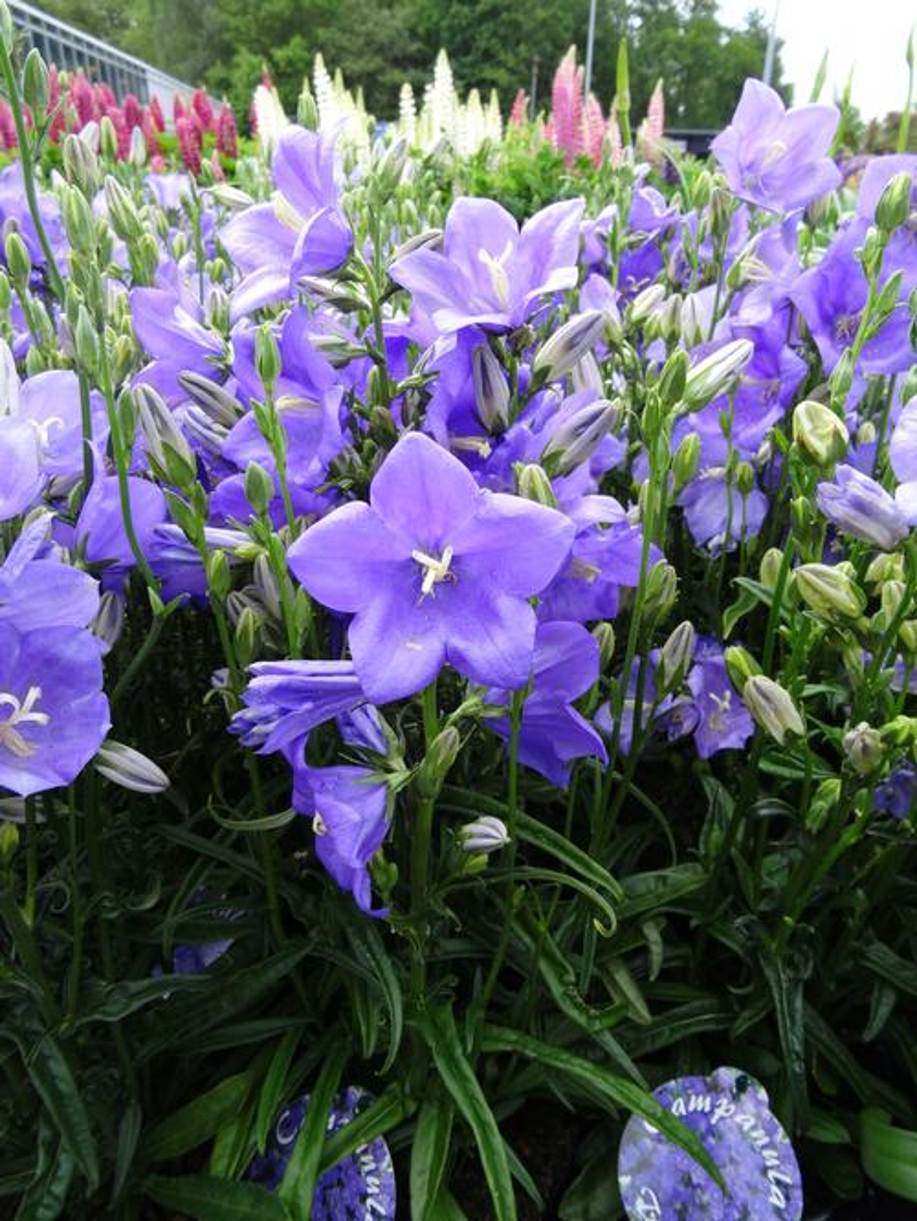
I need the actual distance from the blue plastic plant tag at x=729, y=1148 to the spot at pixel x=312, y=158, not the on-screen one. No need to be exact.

31 cm.

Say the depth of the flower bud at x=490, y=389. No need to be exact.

43 cm.

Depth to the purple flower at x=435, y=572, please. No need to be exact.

38 cm.

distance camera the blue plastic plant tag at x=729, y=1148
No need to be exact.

48 cm.

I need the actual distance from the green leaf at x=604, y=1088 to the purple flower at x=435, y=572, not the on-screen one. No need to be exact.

17 cm.

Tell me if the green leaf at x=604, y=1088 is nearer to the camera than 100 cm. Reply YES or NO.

YES.

